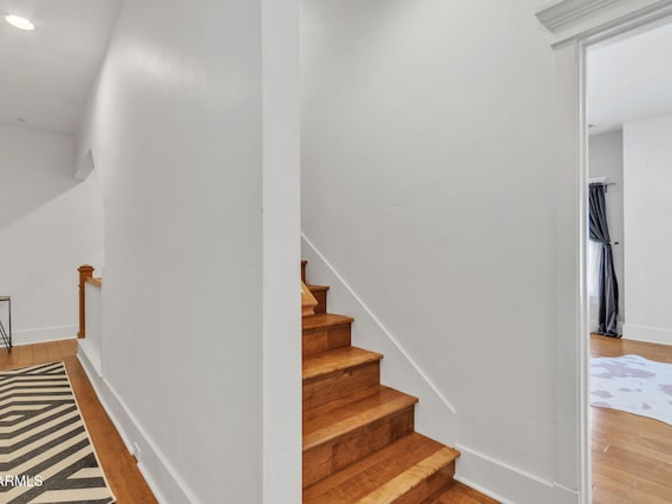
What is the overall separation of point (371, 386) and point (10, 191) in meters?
5.10

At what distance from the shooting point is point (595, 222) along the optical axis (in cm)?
520

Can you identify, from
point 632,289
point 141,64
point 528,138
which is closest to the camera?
point 528,138

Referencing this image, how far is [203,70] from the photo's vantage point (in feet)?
4.22

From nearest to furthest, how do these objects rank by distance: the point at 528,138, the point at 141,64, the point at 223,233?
the point at 223,233, the point at 528,138, the point at 141,64

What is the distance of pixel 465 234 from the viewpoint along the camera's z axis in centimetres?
176

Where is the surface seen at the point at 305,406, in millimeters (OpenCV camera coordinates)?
(-146, 732, 1745)

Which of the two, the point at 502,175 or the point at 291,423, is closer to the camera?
the point at 291,423

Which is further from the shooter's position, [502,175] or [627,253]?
[627,253]

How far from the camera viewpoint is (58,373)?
344 cm

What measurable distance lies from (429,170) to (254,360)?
4.45 ft

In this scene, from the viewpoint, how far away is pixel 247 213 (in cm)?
102

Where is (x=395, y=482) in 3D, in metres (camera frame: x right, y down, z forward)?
(0.24, 0.92, 1.48)

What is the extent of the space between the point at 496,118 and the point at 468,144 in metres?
0.16

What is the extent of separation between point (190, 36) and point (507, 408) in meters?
1.99

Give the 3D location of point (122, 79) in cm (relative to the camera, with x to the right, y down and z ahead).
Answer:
(-137, -111, 237)

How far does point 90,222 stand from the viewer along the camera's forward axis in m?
5.04

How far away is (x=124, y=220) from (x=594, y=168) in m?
5.96

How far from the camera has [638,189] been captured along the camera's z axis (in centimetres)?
469

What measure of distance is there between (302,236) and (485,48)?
1633 mm

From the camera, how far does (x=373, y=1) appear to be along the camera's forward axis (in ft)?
7.24

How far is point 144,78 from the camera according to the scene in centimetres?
196

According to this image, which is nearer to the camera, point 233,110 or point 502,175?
point 233,110
